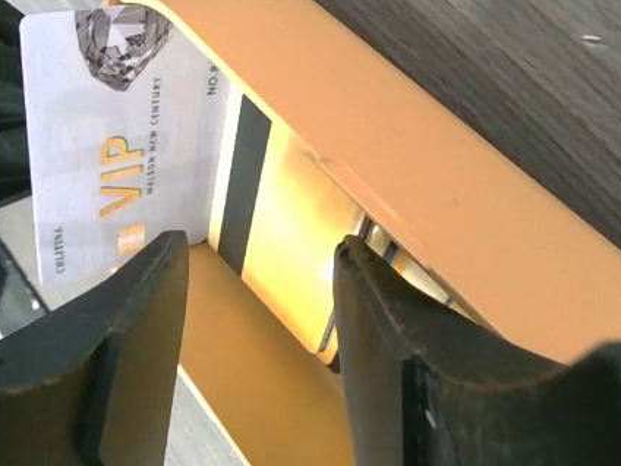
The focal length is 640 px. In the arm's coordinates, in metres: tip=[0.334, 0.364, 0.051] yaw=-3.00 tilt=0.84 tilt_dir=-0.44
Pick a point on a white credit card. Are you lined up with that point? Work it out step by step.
White credit card: at (128, 93)
Spot straight below the gripper: (316, 213)
Error right in the image ≈ -0.037 m
Error up in the image ≈ 0.031 m
Image right, in the arm's axes = (cos(yaw), sin(yaw)) = (cos(-3.00), sin(-3.00)) = (-0.990, -0.141)
Image up, in the arm's axes = (-sin(yaw), cos(yaw)) = (0.141, -0.990)
Move = error right × image right + error up × image up = -0.037 × (-0.990, -0.141) + 0.031 × (0.141, -0.990) = (0.041, -0.025) m
New position = tip + move = (0.334, 0.364) + (0.041, -0.025) = (0.375, 0.339) m
Length of the move = √(0.041² + (-0.025)²) = 0.048 m
Lined up (within 0.02 m)? 0.048 ≥ 0.02, so no
